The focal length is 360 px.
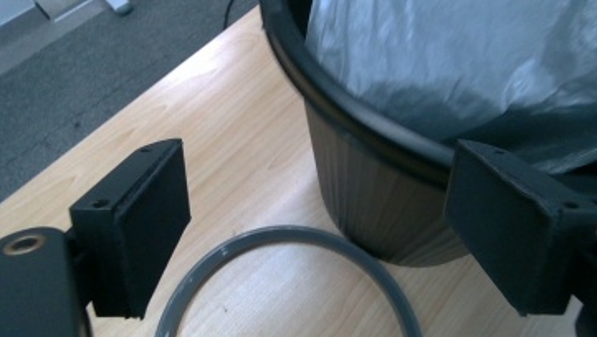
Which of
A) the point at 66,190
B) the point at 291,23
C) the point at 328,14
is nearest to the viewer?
the point at 291,23

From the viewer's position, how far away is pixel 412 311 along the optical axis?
1.105 feet

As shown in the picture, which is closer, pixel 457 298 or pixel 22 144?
pixel 457 298

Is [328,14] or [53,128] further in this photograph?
[53,128]

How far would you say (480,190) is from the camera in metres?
0.09

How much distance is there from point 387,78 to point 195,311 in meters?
0.30

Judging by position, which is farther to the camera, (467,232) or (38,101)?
(38,101)

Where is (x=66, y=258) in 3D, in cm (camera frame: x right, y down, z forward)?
(-4.2, 1.6, 6.4)

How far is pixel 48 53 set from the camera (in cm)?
141.4

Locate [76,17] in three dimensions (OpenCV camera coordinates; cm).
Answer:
(-92.7, -63.3, 149.2)

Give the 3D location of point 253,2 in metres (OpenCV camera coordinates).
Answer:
(-0.182, -0.678, 1.464)

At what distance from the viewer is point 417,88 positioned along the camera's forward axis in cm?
18.5

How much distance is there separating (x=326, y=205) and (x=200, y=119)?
8.14 inches

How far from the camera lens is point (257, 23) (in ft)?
1.74

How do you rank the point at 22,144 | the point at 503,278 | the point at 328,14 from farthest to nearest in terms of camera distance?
the point at 22,144 → the point at 328,14 → the point at 503,278

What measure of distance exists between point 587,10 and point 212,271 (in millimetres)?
361

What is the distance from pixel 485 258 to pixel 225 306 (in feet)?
1.06

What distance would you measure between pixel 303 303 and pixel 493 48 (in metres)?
0.28

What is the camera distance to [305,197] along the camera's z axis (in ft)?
1.34

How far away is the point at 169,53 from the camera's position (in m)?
1.37

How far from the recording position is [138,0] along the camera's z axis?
1.51 m

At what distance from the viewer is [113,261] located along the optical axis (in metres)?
0.07

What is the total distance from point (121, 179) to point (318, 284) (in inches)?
12.35
